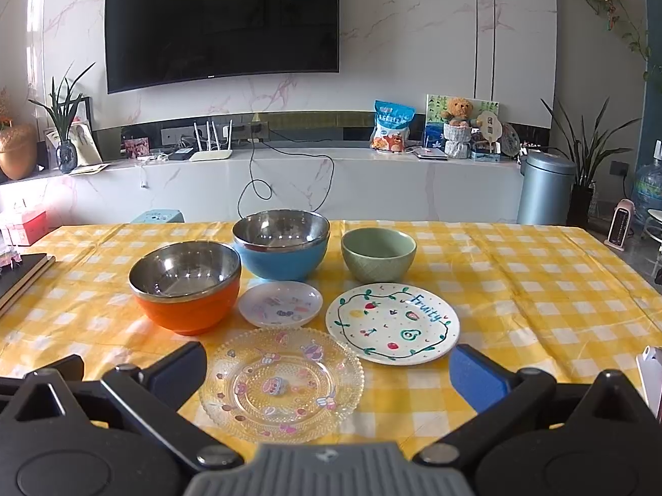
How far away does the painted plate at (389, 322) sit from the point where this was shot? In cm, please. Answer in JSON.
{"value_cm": 38.9}
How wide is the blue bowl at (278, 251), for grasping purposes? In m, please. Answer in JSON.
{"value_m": 0.107}
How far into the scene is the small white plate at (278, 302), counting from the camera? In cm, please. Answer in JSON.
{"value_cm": 42.7}
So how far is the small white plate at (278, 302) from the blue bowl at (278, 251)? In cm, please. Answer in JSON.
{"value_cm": 5.9}
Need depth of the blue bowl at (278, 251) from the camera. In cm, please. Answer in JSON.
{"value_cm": 41.2}
